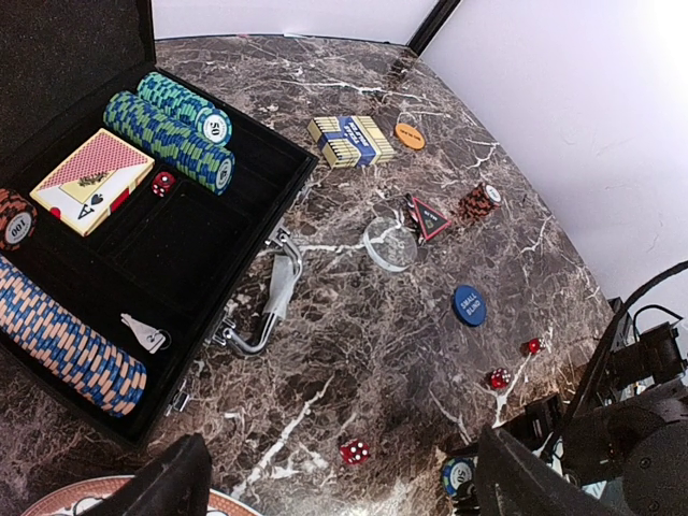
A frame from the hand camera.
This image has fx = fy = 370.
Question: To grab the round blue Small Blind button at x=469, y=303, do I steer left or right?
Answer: Right.

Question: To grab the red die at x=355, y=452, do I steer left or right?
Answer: Right.

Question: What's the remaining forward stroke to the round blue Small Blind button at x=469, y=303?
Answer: 27.3 centimetres.

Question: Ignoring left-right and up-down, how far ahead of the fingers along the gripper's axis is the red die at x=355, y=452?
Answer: 11.3 centimetres.

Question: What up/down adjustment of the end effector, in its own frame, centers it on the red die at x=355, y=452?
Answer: Down: 15.4 centimetres.

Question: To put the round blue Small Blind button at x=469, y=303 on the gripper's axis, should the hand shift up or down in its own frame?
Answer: Down.

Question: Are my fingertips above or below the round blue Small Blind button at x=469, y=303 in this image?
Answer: Below.

